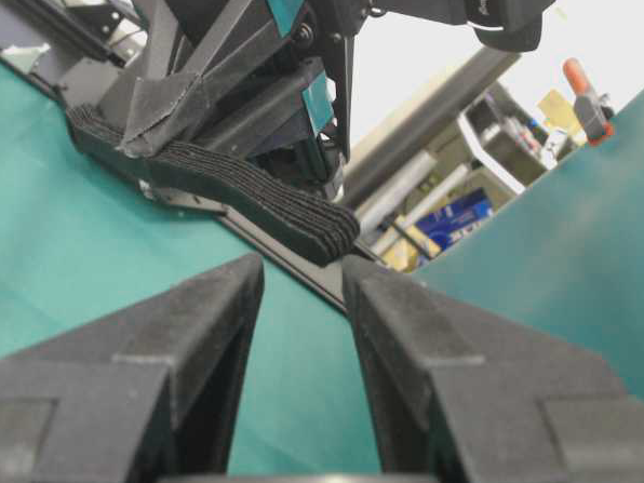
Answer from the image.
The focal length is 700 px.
How far is pixel column 630, row 302 from me, looking through this camera? Roughly is fine.
64 cm.
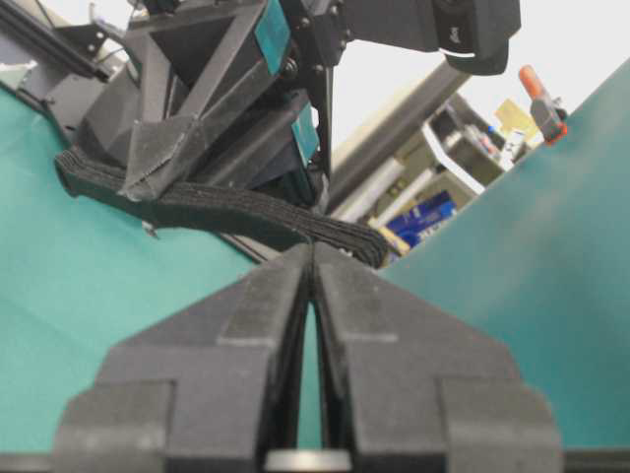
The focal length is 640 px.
How far is pixel column 338, row 207 from me, looking through this camera? Roughly is fine.
284 cm.
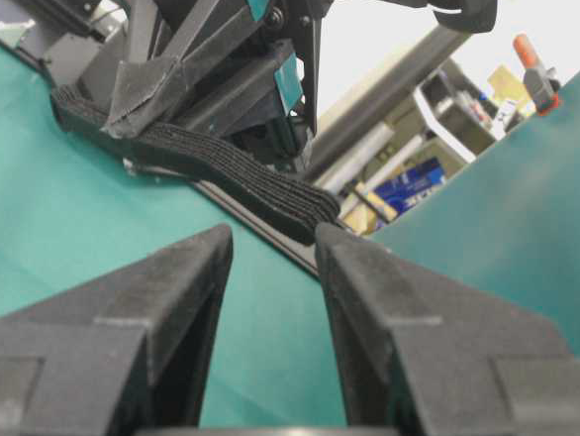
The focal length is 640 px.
How far is pixel column 378, row 198 from me, looking through this camera? Roughly is fine.
270 cm.
